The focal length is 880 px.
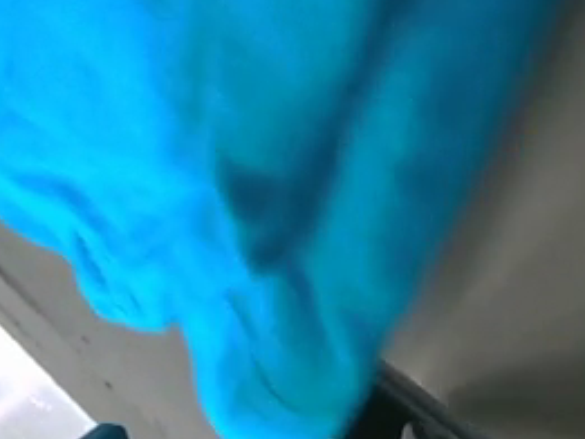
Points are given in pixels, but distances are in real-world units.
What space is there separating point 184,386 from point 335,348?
0.326ft

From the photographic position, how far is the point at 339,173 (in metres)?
0.115

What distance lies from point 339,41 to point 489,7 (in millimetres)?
18

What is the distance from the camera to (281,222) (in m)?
0.123

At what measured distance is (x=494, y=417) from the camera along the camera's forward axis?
131mm

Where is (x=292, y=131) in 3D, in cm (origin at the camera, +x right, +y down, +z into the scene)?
(0.0, -1.1, 11.2)

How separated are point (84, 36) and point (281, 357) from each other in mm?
55

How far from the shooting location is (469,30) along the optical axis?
0.305 feet

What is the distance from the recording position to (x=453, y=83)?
9.8cm

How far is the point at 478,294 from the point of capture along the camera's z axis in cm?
11.8

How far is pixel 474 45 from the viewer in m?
0.094

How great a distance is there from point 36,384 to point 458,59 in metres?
0.296

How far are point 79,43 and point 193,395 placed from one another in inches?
4.41

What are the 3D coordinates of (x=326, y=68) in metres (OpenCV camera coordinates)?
(0.004, -0.017, 0.104)

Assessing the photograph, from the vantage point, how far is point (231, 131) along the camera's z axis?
0.117 m

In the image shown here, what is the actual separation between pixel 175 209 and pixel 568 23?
0.229 ft

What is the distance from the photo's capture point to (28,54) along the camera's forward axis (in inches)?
5.53

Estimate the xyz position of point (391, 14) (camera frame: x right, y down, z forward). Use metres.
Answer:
(0.011, -0.022, 0.097)
